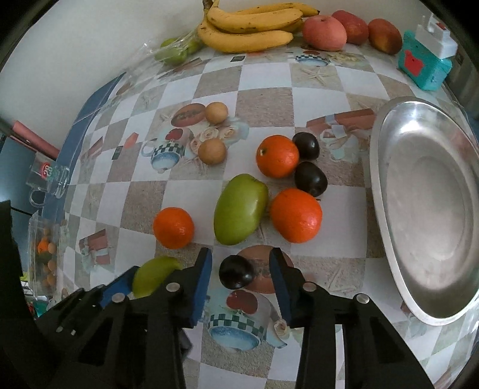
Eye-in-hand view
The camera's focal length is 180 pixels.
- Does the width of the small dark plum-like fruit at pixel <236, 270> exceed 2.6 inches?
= no
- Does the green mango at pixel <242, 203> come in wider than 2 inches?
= no
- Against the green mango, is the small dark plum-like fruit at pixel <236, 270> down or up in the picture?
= down
